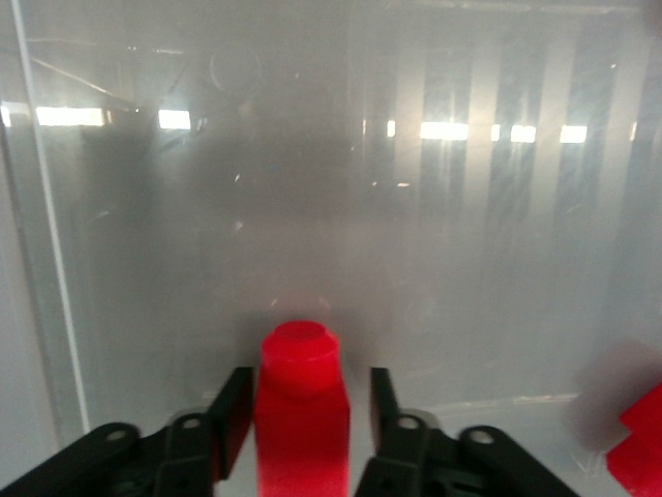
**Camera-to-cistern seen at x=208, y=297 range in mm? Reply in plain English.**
The camera can't see the cistern from here.

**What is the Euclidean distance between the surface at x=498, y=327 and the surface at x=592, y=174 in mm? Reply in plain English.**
~71 mm

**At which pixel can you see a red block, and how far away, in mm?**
x=301, y=415, 124 mm

